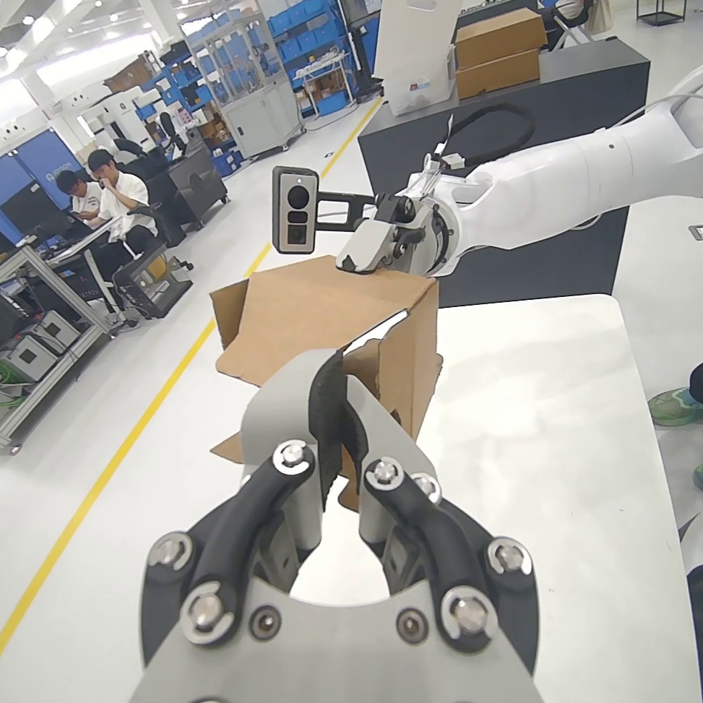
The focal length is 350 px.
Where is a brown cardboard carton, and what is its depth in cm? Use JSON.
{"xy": [511, 32], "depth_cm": 78.0}
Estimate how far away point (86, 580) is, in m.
1.44
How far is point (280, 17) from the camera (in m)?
5.00
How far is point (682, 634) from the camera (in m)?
0.30
